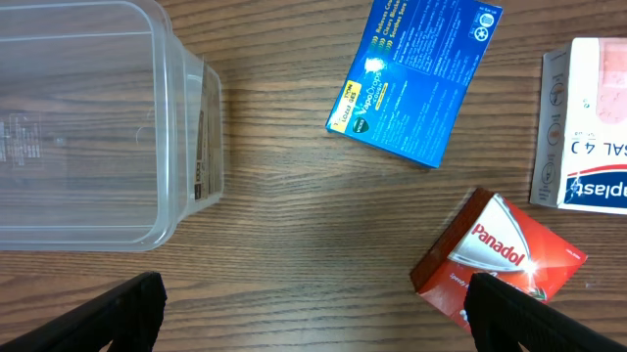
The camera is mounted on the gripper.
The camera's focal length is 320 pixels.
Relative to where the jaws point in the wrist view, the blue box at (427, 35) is 6.8 centimetres up.
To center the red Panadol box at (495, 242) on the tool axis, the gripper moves 12.2 centimetres right and 5.7 centimetres down.
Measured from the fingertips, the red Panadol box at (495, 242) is 16.8 centimetres away.
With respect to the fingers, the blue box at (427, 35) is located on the right.
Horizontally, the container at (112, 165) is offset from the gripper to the left.
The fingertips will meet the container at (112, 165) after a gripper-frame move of 17.3 centimetres left, 3.5 centimetres down and 17.9 centimetres forward.
